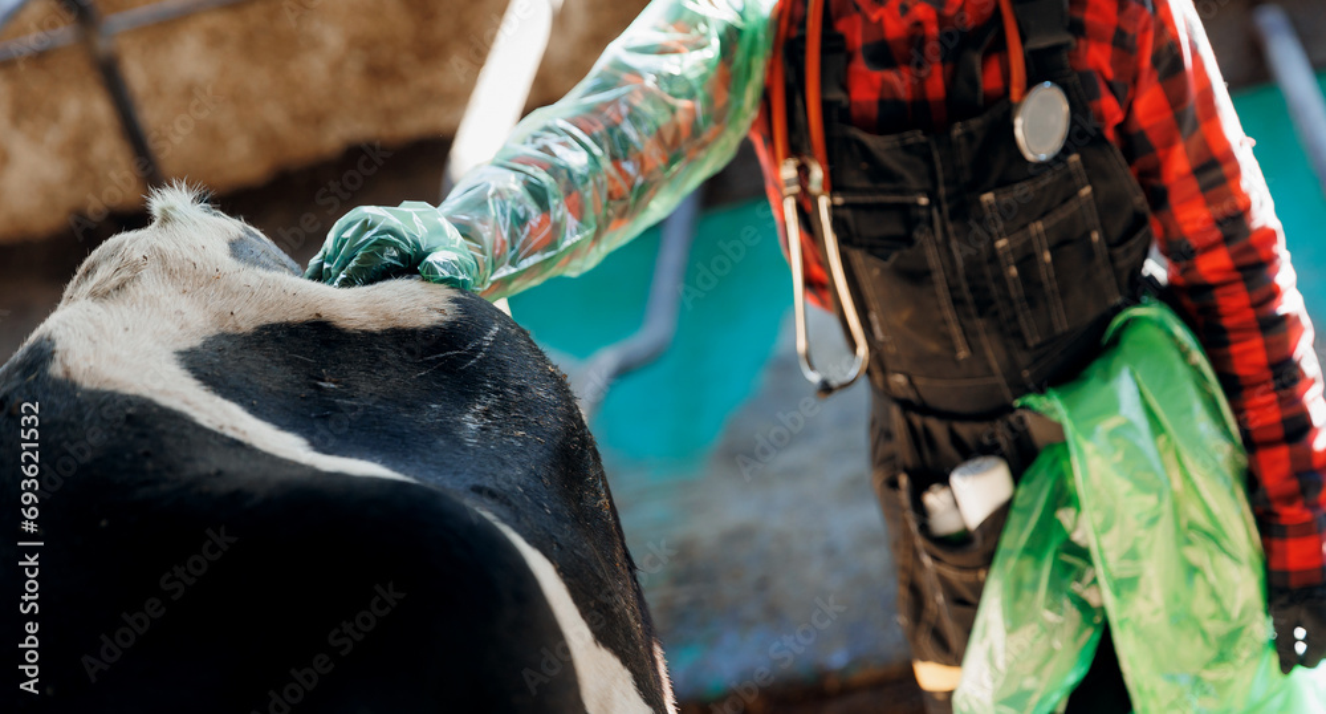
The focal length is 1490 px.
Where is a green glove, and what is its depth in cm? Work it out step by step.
Position in the image: (394, 248)
Opposite edges: (318, 251), (468, 248)
Span in pixels = √((468 - 318)² + (251 - 248)²) = 150 px
Physical span ≈ 10.0 cm
Distance = focal length × physical span / span in pixels = 1490 × 10.0 / 150 = 99.3 cm
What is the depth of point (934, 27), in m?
1.261
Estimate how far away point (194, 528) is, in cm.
75.4
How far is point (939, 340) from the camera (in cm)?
134.8
